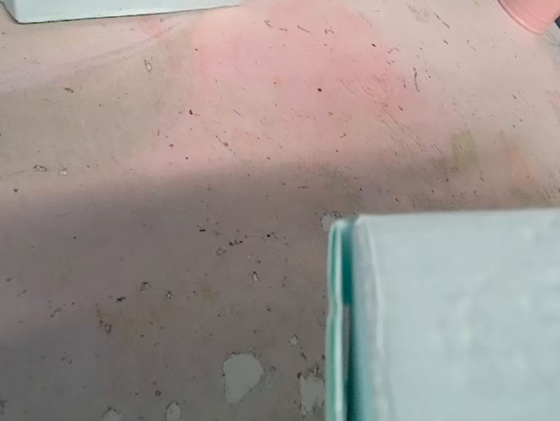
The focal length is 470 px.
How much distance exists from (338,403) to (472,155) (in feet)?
1.192

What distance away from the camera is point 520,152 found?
42.0cm

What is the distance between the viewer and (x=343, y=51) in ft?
1.261

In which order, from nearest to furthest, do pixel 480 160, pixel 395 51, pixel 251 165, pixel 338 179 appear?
pixel 251 165 → pixel 338 179 → pixel 480 160 → pixel 395 51

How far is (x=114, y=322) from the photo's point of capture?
0.216 metres

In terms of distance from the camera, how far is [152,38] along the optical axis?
0.307 meters

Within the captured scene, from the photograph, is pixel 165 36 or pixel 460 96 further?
pixel 460 96

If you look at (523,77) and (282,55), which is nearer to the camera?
(282,55)

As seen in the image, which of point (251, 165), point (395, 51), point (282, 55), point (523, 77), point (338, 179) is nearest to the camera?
point (251, 165)

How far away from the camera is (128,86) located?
0.919ft

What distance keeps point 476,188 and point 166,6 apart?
0.847 feet

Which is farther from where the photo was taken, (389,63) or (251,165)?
(389,63)

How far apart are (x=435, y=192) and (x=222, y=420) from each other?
0.213 m

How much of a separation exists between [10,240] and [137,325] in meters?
0.062

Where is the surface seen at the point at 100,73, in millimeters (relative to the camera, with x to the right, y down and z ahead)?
(-97, -71, 278)

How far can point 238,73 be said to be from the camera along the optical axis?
320mm

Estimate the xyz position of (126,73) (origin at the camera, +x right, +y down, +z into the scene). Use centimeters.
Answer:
(-8.6, -7.3, 28.5)

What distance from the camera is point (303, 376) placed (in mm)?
234

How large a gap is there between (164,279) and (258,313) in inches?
1.87

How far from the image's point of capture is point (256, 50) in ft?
1.114

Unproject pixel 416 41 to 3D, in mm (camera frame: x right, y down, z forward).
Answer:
(133, -152, 441)

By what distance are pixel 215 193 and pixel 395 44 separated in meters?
0.250

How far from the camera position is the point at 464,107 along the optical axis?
419 mm
